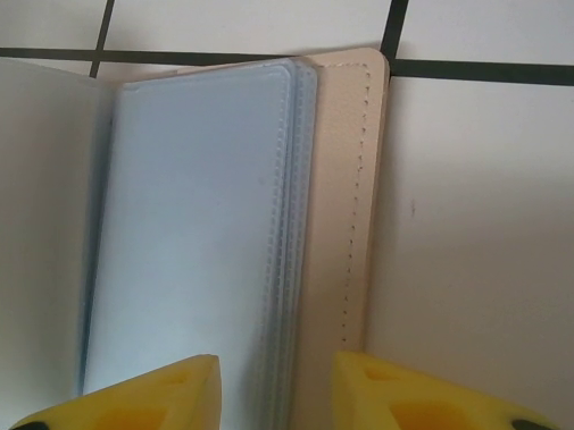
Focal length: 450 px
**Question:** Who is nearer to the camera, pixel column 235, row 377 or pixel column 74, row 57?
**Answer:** It's pixel column 235, row 377.

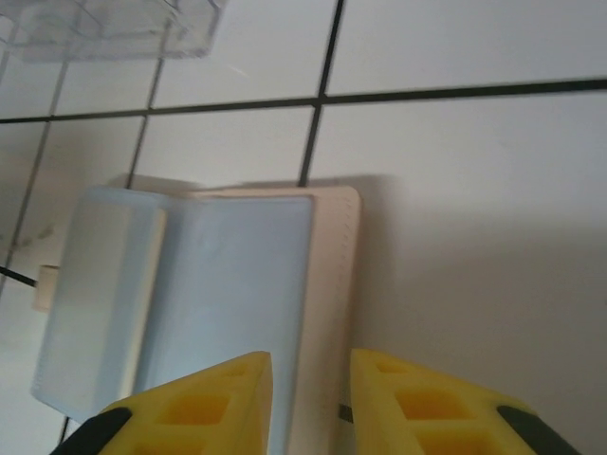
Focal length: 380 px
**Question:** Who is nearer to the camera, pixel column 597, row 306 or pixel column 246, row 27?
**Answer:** It's pixel column 597, row 306.

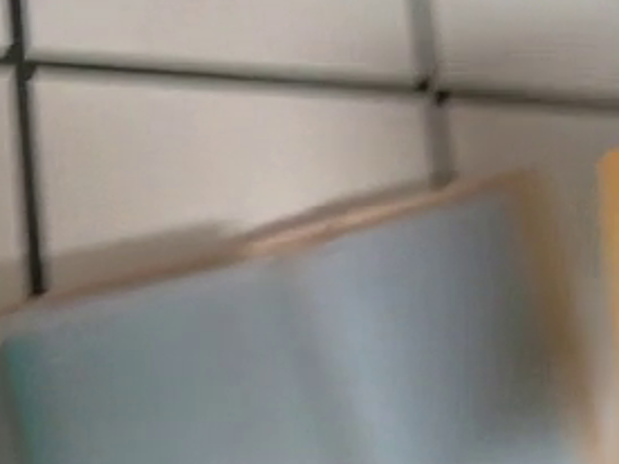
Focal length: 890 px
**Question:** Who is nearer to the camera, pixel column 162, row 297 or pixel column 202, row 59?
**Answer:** It's pixel column 162, row 297.

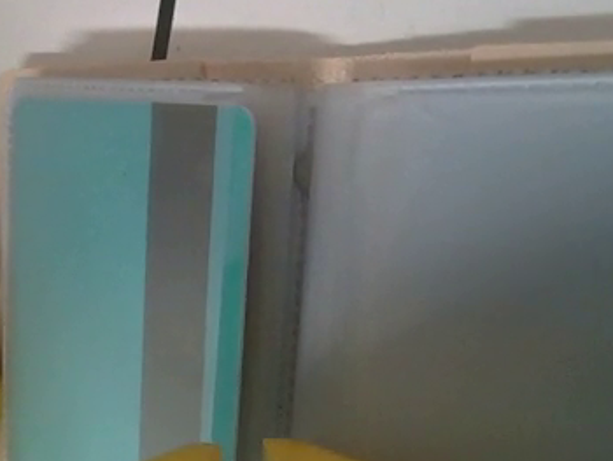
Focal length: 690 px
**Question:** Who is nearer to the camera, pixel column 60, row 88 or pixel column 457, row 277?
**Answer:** It's pixel column 457, row 277.

